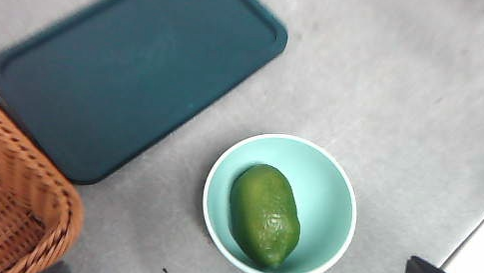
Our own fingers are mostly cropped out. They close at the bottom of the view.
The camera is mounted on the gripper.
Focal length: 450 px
the bowl at (324,183) ahead of fingertips along the gripper's pointing direction: 0.25 m
TCP lateral offset to the bowl at (324,183): 0.07 m right
